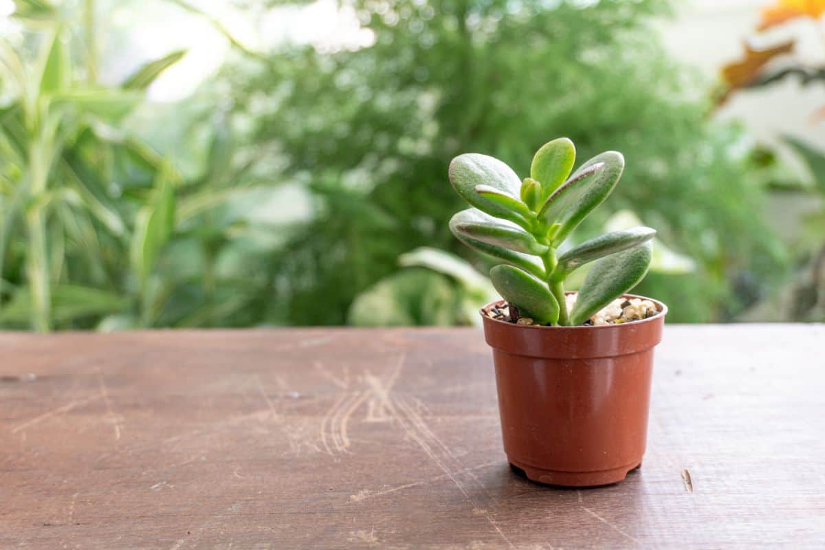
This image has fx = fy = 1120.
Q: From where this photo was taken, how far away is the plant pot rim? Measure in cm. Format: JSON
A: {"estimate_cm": 36.3}
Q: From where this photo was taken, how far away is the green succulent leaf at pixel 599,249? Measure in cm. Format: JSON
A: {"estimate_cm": 34.2}
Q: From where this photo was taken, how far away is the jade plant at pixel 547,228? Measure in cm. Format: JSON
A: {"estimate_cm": 36.3}
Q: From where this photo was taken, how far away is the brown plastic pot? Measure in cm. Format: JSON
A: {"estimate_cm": 37.0}
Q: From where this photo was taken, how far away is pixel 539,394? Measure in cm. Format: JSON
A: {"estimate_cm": 37.3}
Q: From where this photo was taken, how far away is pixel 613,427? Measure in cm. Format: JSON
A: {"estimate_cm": 37.4}
